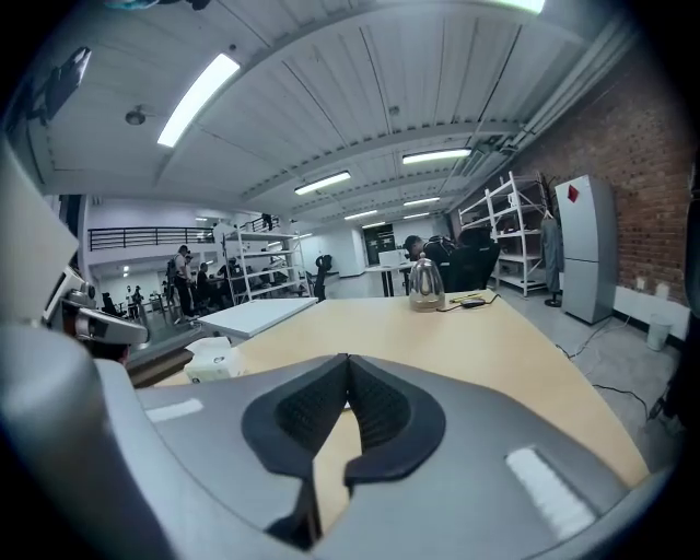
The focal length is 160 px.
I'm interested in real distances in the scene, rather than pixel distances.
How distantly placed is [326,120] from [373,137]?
33.39 inches

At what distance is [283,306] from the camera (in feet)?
3.49

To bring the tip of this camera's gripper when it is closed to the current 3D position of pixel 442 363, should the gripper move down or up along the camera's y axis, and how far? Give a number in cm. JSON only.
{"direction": "down", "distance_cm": 15.0}

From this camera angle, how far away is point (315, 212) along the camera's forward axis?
501.5 cm

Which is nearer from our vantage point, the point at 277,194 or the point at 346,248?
the point at 277,194

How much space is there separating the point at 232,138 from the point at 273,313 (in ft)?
8.02

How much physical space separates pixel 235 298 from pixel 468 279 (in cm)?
389.4

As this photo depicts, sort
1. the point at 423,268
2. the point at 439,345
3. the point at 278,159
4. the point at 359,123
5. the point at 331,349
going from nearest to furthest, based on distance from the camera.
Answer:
the point at 439,345 < the point at 331,349 < the point at 423,268 < the point at 359,123 < the point at 278,159

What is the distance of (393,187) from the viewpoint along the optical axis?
3.99 metres

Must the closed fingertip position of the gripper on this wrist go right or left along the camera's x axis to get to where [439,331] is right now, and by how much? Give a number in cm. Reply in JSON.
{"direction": "right", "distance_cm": 28.1}

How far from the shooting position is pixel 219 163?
194.5 cm

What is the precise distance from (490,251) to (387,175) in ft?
11.50

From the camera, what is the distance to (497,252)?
1.06 meters

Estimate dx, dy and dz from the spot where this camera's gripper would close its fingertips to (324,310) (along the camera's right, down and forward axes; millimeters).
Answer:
(-138, 145, 797)

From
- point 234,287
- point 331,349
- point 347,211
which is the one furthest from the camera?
point 347,211

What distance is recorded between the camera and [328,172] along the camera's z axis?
313.2cm

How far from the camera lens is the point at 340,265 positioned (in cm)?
527.1

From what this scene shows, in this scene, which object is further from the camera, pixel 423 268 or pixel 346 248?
pixel 346 248

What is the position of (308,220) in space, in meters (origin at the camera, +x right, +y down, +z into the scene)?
(-1.315, -1.727, 5.041)

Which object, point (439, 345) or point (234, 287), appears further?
point (234, 287)

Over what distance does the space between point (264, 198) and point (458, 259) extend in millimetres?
4417

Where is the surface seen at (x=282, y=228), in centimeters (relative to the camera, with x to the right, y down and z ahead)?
(-205.3, -141.6, 472.5)

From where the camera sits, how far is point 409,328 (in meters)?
0.53

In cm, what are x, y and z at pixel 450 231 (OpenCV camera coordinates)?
(318.0, -138.2, 472.9)

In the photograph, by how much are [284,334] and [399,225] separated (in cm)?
520.6

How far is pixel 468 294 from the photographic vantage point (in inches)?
27.70

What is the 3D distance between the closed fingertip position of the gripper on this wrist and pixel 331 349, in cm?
41.6
